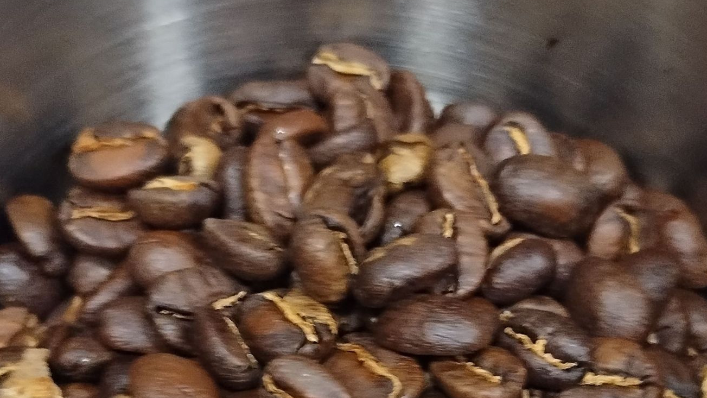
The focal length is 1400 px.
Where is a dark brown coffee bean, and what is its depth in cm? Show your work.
Location: (437, 326)
Opposite edges: (374, 329), (496, 322)
Apparent size = √((496 − 374)² + (329 − 322)²) = 122 px
Actual size ≈ 1.2 cm
Depth = focal length × actual size ÷ apparent size = 1400 × 1.2 ÷ 122 = 13.8 cm
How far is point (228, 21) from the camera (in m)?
0.16
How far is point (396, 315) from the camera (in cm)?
13.3
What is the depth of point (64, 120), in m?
0.15
